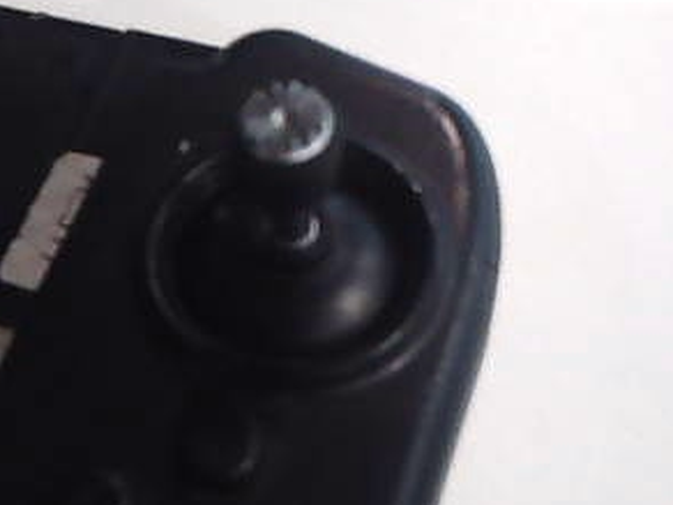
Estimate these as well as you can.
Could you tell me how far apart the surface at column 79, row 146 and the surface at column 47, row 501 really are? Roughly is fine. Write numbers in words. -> two inches
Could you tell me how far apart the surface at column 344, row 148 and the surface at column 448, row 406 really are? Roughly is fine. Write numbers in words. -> one inch
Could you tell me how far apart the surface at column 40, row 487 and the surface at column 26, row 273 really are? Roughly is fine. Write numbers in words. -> one inch
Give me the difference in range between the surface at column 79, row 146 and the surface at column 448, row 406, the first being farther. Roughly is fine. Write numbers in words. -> one inch
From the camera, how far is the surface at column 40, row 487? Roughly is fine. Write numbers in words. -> four inches
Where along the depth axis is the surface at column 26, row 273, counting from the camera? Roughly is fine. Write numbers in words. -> four inches
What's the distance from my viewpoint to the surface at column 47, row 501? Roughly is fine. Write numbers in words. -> four inches
